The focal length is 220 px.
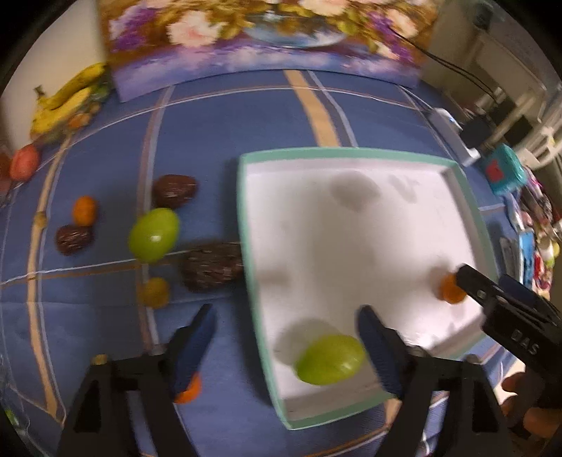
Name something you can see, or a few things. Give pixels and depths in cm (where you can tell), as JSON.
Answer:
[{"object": "green fruit", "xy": [330, 359], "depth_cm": 13.1}, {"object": "peach", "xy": [24, 167]}, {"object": "small yellow fruit", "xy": [153, 292], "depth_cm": 14.5}]

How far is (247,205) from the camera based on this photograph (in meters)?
0.19

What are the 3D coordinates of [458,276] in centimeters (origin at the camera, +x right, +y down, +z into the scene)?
(16.3, 2.7, 15.1)

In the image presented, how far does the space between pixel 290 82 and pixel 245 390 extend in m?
0.39

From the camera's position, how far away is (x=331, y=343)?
0.454ft

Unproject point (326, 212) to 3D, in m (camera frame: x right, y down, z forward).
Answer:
(0.040, -0.033, 0.198)

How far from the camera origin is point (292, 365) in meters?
0.16

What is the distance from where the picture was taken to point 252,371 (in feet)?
0.51

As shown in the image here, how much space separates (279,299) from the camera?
0.17 m

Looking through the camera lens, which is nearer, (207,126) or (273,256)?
(273,256)

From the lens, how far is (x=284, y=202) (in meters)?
0.20

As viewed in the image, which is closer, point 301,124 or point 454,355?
point 454,355

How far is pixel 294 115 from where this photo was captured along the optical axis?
0.755 ft

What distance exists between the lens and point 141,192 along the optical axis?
0.19m

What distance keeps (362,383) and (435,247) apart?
16.5cm

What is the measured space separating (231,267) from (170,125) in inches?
8.22

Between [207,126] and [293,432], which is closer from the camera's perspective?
[293,432]

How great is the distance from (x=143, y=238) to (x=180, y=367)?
119mm
